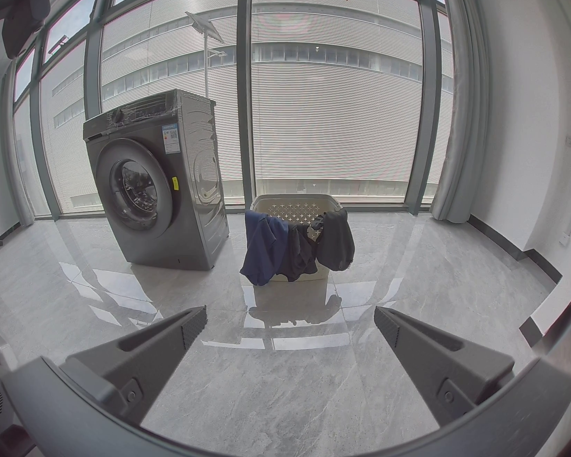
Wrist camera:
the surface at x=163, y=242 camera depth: 31.1in
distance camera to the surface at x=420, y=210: 59.9in
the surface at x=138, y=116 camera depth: 19.2in
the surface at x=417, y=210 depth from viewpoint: 56.6in
